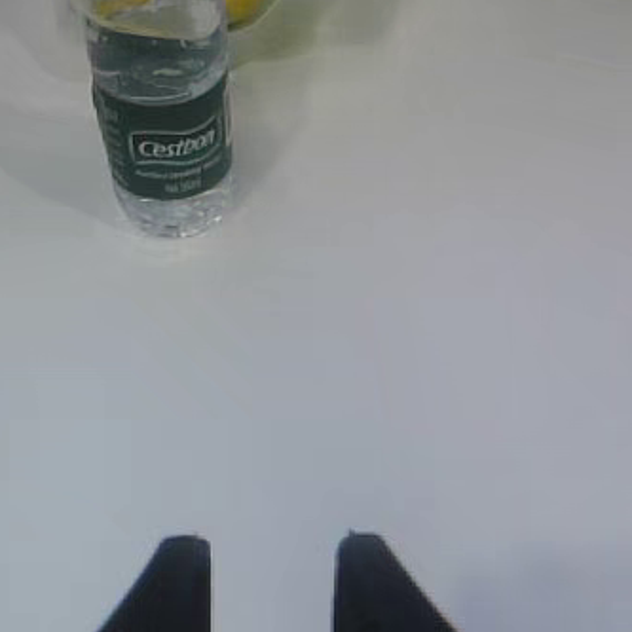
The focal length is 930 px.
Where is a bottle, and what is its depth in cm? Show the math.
Pixel: (158, 18)
Opposite edges: (93, 88), (226, 80)
Span in the image = √((226 − 93)² + (88 − 80)²) = 133 px
True span ≈ 5.7 cm
Distance = focal length × true span ÷ span in the image = 930 × 5.7 ÷ 133 = 39.9 cm
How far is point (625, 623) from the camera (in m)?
0.34
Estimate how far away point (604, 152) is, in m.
0.49
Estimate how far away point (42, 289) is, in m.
0.44
